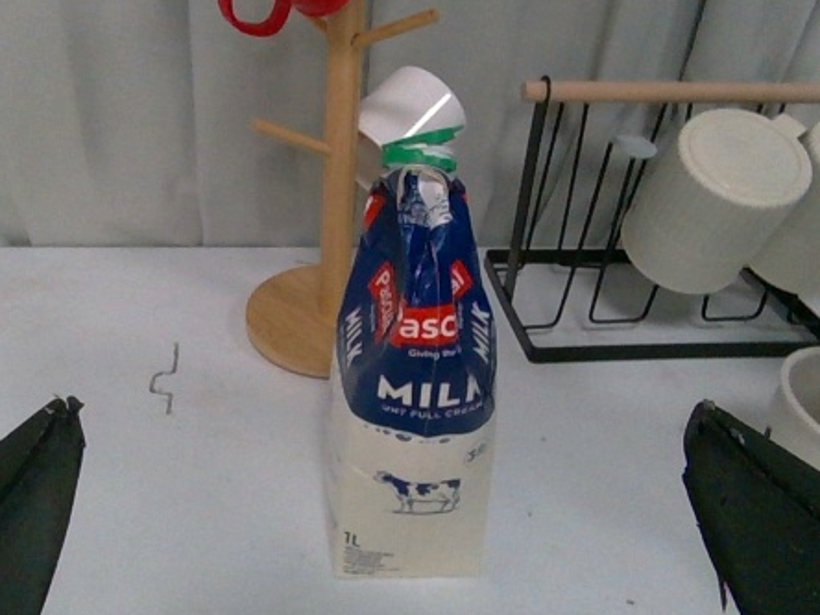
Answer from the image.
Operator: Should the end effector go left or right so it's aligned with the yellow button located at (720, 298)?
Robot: Not in frame.
